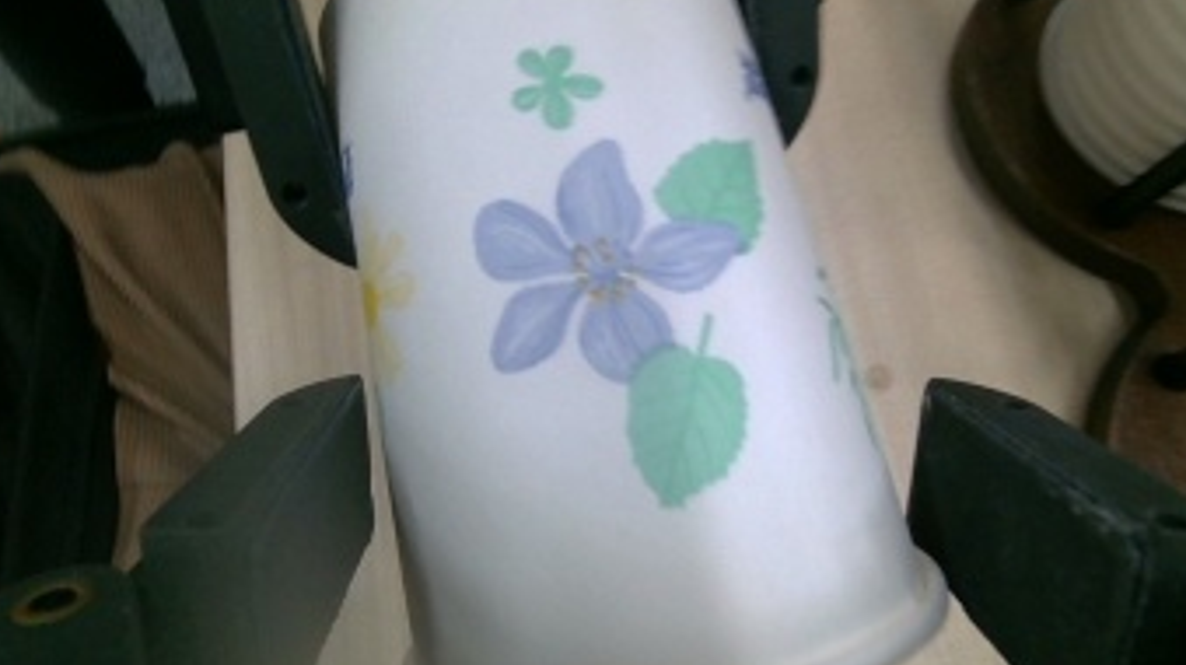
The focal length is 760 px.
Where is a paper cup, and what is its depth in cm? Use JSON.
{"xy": [669, 575], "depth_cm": 6.8}
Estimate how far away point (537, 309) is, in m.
0.070
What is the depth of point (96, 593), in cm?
6.1
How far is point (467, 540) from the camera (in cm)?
7.3
